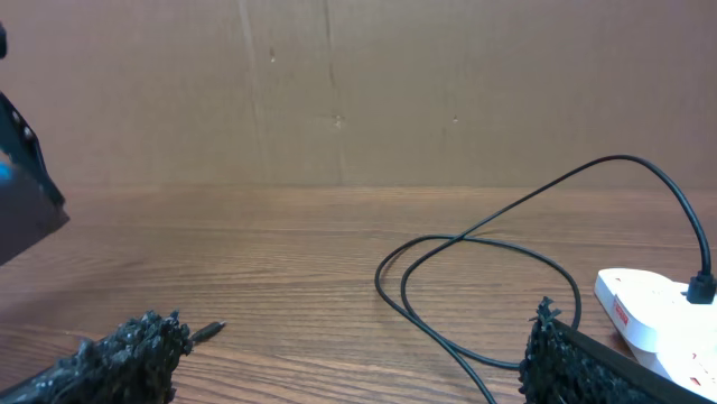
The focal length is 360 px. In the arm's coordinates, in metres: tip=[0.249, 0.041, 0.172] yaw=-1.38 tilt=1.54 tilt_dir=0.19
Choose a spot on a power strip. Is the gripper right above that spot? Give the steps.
Power strip: pixel (666, 326)
Going straight down, the gripper lands: below the image
Error right in the image ≈ 0.210 m
Error up in the image ≈ 0.121 m
Image right, in the arm's axes = (cos(yaw), sin(yaw)) = (cos(-1.38), sin(-1.38)) = (0.190, -0.982)
Image up, in the arm's axes = (-sin(yaw), cos(yaw)) = (0.982, 0.190)
Move = error right × image right + error up × image up = 0.210 × (0.190, -0.982) + 0.121 × (0.982, 0.190) = (0.159, -0.183) m
Target = tip + move = (0.249, 0.041) + (0.159, -0.183) = (0.408, -0.142) m
Distance to move = √(0.159² + (-0.183)²) = 0.242 m
Lined up (within 0.02 m)? 0.242 ≥ 0.02, so no
